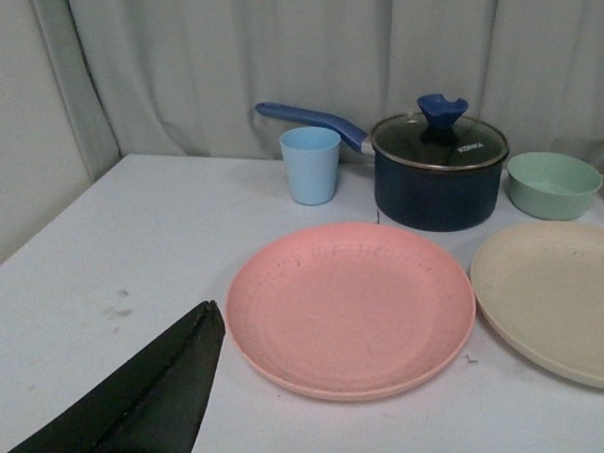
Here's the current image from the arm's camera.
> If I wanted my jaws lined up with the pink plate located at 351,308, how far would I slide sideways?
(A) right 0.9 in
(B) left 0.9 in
B
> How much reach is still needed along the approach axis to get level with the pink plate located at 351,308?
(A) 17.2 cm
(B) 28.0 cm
B
